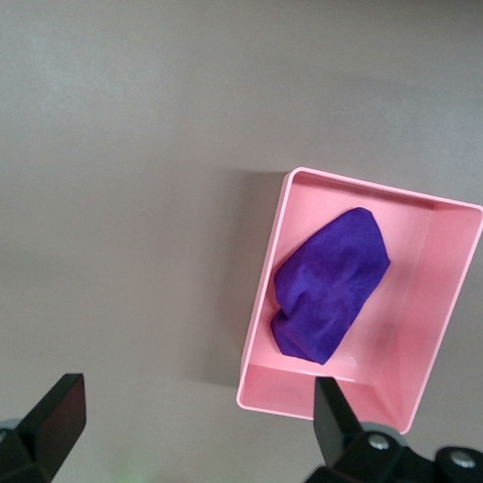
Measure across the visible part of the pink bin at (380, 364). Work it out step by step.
Physical size ≈ 24.0 cm
Edges: (260, 283), (445, 326)
Size in the image = sqrt((445 - 260)^2 + (326 - 283)^2) = 190 px
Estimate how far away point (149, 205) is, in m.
0.552
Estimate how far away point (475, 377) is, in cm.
61.9
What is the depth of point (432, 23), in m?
0.501
